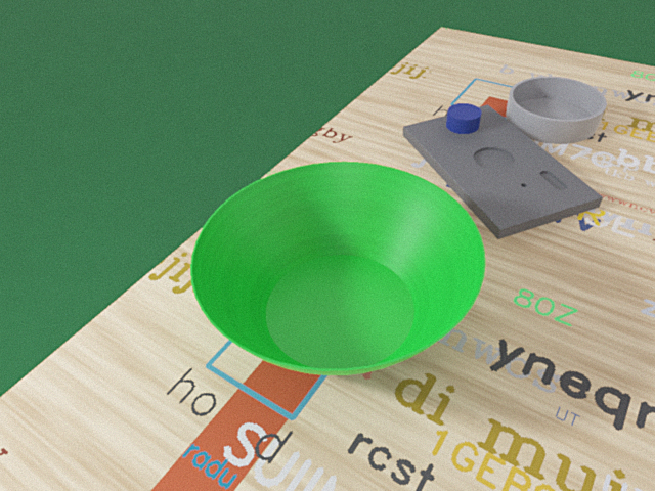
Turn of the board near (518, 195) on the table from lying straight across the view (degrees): 69 deg
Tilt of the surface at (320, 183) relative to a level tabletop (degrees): 61 deg
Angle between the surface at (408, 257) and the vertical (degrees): 35 deg
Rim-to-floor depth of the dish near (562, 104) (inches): 1in
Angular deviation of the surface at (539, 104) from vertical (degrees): 90 deg
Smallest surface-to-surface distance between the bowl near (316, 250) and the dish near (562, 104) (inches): 8in
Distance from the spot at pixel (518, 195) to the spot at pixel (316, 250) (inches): 7in
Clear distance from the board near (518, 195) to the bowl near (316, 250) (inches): 3in
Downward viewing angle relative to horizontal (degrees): 44 deg
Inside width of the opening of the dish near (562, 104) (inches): 3in
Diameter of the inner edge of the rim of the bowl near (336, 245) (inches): 7in
